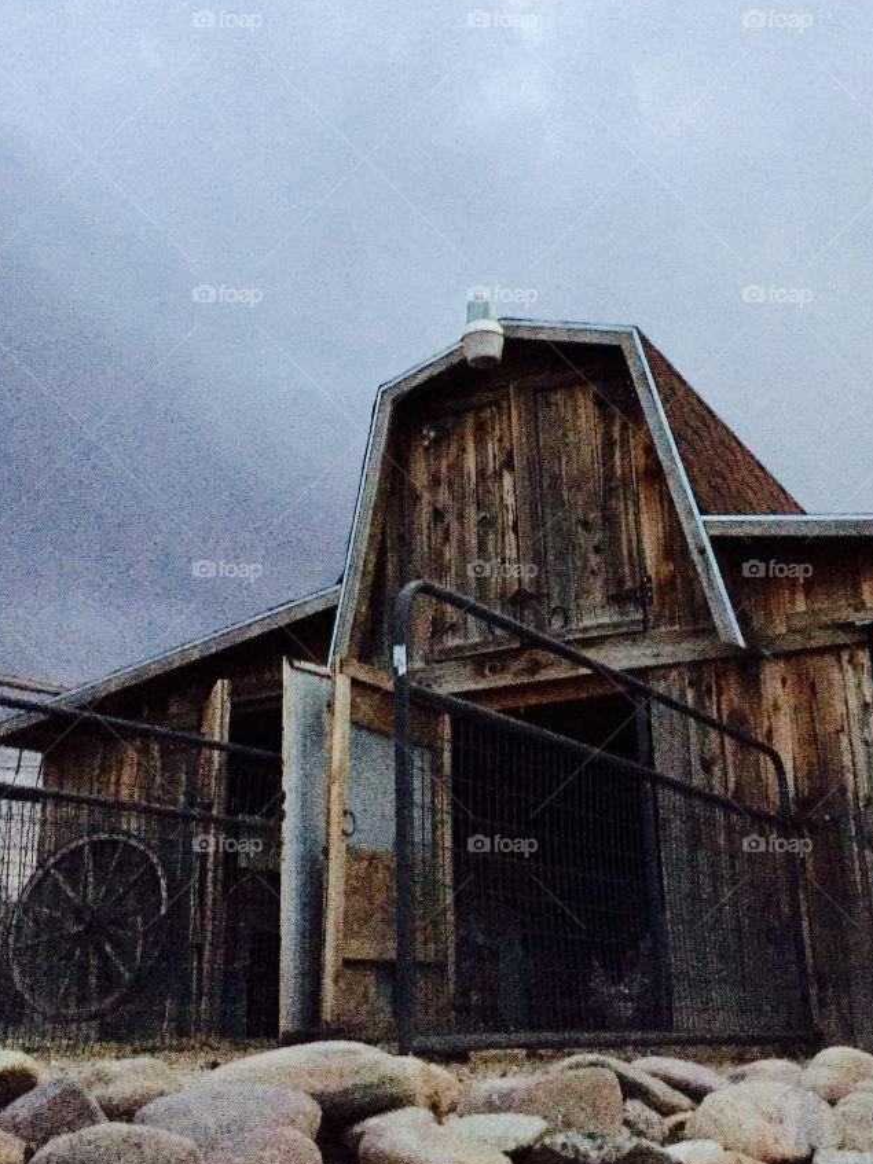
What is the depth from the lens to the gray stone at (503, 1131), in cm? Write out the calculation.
Edge pixels: (446, 1131), (549, 1131)
Real span across the view ~ 23.2 cm
Apparent span = 549 - 446 = 103 px
Focal length ~ 1340 px
Distance from the camera = focal length * real span / apparent span = 1340 * 23.2 / 103 = 301.8 cm
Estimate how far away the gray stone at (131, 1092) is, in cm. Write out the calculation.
Edge pixels: (80, 1079), (183, 1079)
Real span across the view ~ 23.8 cm
Apparent span = 183 - 80 = 103 px
Distance from the camera = focal length * real span / apparent span = 1340 * 23.8 / 103 = 309.6 cm
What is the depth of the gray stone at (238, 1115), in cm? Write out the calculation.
Edge pixels: (142, 1108), (320, 1127)
Real span across the view ~ 37.4 cm
Apparent span = sqrt((320 - 142)**2 + (1127 - 1108)**2) = 179 px
Distance from the camera = focal length * real span / apparent span = 1340 * 37.4 / 179 = 280.0 cm
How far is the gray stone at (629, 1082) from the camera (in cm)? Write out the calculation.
Edge pixels: (574, 1054), (690, 1111)
Real span across the view ~ 34.6 cm
Apparent span = sqrt((690 - 574)**2 + (1111 - 1054)**2) = 129 px
Distance from the camera = focal length * real span / apparent span = 1340 * 34.6 / 129 = 359.4 cm
